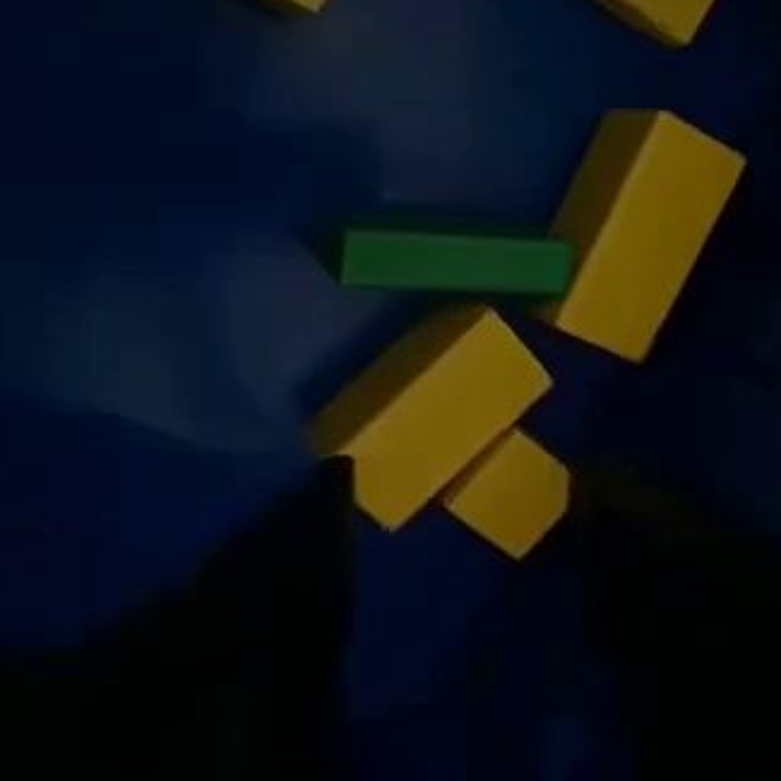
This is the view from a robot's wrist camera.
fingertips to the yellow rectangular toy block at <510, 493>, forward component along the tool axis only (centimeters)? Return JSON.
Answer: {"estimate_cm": 8.8}
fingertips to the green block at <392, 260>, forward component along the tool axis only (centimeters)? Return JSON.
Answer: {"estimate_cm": 8.3}
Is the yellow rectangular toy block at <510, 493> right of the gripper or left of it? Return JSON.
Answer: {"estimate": "right"}
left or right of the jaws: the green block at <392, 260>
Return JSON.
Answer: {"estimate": "left"}
